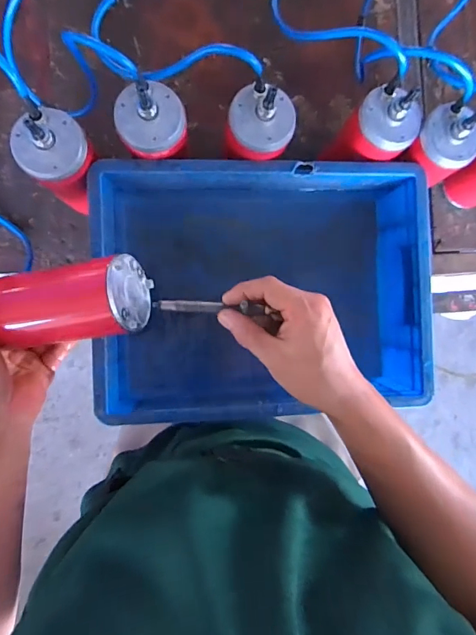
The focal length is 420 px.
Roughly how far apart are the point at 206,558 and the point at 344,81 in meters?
0.649

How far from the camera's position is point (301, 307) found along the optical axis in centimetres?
35.5

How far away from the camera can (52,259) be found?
0.598m

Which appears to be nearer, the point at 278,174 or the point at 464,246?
the point at 278,174

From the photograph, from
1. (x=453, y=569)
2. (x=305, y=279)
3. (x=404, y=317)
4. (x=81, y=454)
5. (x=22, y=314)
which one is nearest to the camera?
(x=453, y=569)

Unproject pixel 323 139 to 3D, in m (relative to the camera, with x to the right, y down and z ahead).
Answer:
(0.132, -0.275, 0.627)

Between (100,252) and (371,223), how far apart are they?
0.379 metres

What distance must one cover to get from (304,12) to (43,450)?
1.414 metres

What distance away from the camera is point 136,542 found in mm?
307

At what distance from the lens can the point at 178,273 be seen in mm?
600

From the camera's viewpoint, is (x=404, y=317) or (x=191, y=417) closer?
(x=191, y=417)

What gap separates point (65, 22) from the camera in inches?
22.99

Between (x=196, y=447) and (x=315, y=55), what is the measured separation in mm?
582

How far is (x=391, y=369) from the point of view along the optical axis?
58.7 centimetres

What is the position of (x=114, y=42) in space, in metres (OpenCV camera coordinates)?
(-0.178, -0.397, 0.592)

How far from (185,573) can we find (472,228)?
637 mm

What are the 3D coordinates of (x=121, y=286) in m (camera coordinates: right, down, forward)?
(-0.108, -0.029, 0.391)

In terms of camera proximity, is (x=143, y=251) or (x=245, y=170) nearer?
(x=245, y=170)

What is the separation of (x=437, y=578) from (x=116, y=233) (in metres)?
0.489

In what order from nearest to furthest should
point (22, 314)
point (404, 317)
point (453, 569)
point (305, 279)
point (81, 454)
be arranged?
point (453, 569) < point (22, 314) < point (404, 317) < point (305, 279) < point (81, 454)

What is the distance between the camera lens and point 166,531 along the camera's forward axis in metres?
0.309

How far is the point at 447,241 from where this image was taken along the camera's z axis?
650 mm

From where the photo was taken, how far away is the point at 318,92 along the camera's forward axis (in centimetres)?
62.0
